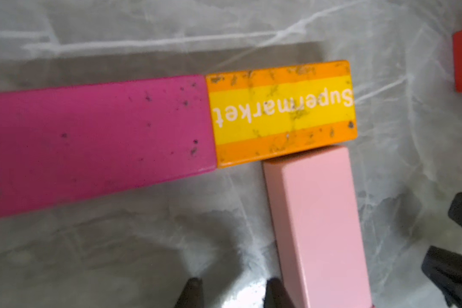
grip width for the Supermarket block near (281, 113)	2.7 cm
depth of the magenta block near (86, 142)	7.6 cm
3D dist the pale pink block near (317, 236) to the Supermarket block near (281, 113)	4.3 cm
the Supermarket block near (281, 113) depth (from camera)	9.7 cm
